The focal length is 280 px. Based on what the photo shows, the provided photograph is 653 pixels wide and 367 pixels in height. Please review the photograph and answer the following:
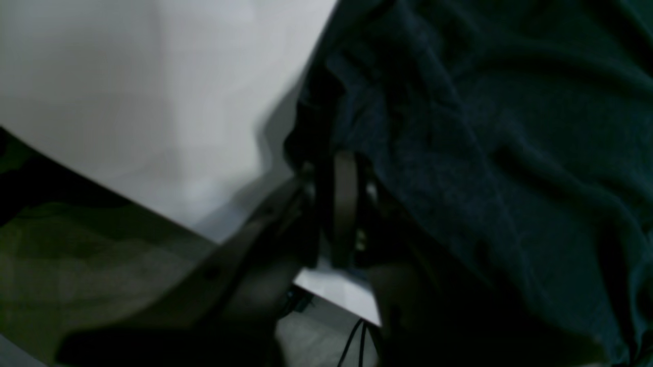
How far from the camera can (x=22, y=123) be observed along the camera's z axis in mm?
102

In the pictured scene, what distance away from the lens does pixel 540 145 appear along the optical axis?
15.4 cm

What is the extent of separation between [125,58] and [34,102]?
37 mm

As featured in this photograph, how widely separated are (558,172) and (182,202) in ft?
0.663

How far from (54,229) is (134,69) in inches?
36.76

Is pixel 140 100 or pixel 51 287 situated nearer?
pixel 140 100

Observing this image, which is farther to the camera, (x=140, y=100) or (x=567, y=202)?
(x=567, y=202)

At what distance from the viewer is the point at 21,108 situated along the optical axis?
3.97 inches

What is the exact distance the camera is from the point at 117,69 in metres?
0.104

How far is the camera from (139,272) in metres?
0.806

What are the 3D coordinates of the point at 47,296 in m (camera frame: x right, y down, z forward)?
(-0.808, 0.313, 0.771)

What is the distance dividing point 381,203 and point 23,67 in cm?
13.7

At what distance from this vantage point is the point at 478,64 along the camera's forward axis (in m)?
0.133

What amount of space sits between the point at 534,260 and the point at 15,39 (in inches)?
10.78

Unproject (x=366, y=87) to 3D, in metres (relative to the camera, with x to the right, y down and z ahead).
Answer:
(0.015, -0.044, 0.124)

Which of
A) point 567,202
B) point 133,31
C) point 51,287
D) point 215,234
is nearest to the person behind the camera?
point 133,31

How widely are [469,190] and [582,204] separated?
83mm

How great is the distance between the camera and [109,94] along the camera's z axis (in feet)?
0.348

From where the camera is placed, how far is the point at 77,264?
766mm

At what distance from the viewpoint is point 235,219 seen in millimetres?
132

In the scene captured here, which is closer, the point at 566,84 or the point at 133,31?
the point at 133,31

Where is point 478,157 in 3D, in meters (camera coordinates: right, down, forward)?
(0.077, -0.015, 0.147)

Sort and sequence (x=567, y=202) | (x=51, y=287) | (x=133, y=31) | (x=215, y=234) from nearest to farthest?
(x=133, y=31) < (x=215, y=234) < (x=567, y=202) < (x=51, y=287)
